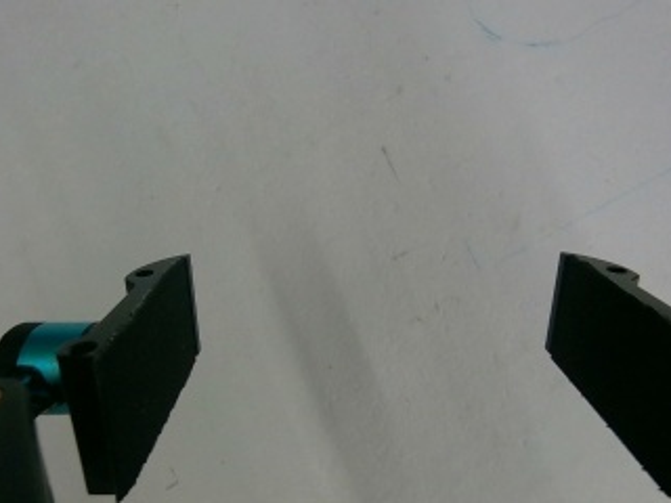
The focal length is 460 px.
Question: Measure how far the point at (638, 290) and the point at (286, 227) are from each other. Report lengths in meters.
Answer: approx 0.131 meters

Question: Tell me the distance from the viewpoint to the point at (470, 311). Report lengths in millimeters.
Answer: Somewhere near 190 millimeters.

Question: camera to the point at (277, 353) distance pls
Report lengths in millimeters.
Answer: Estimated at 184 millimeters.

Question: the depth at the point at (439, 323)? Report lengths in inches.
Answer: Estimated at 7.5 inches.

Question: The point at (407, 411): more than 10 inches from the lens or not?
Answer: No

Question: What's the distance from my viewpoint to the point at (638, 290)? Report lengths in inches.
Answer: I'd estimate 3.2 inches.

